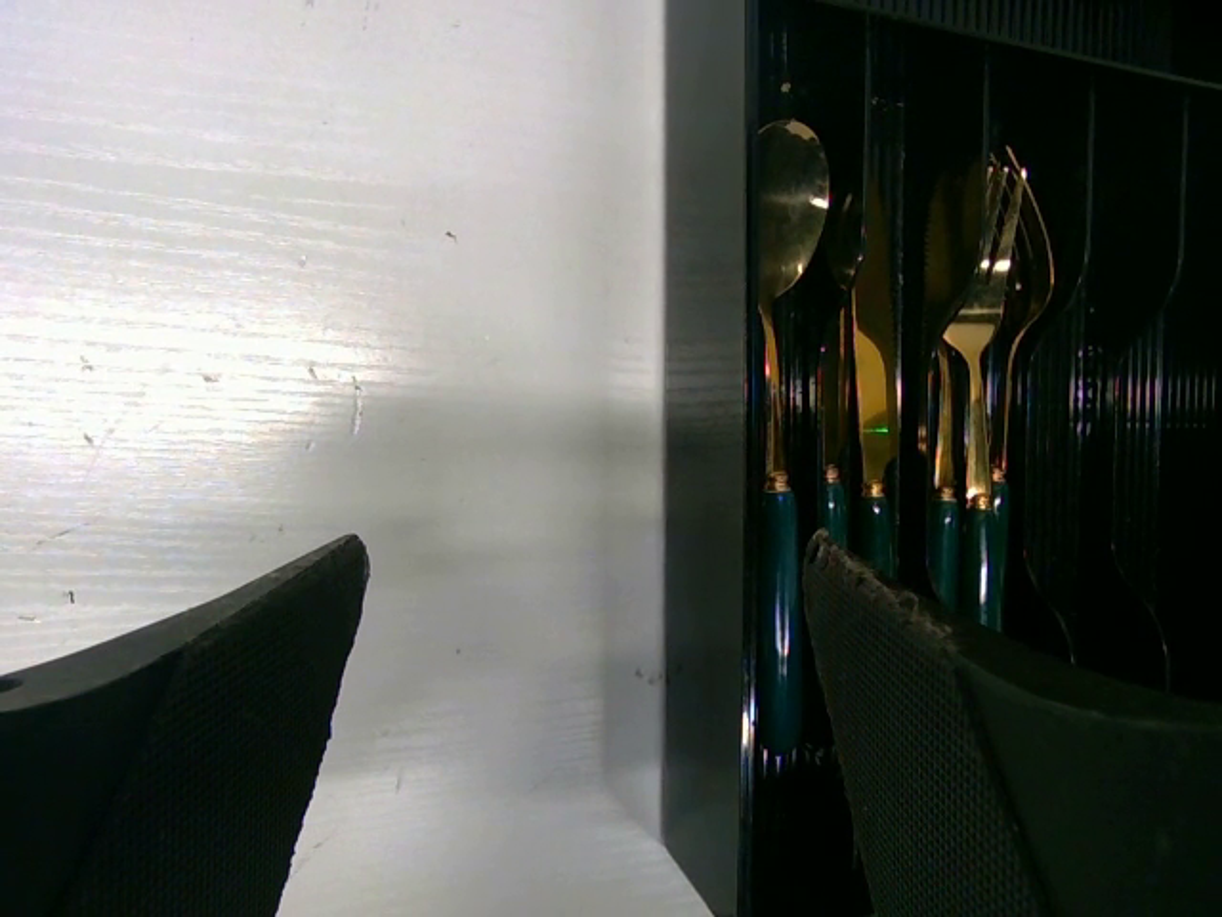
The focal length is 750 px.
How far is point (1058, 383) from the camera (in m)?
0.266
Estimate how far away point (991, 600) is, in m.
0.246
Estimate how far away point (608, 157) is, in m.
0.220
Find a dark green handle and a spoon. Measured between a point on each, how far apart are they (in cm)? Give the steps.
Dark green handle: at (783, 635), depth ≈ 22.1 cm
Spoon: at (791, 190), depth ≈ 20.1 cm
Difference across the image ≈ 12.4 cm
Depth difference = 22.1 - 20.1 = 2.0 cm
Distance = √(difference across the image² + depth difference²) = √(12.4² + 2.0²) = 12.6 cm
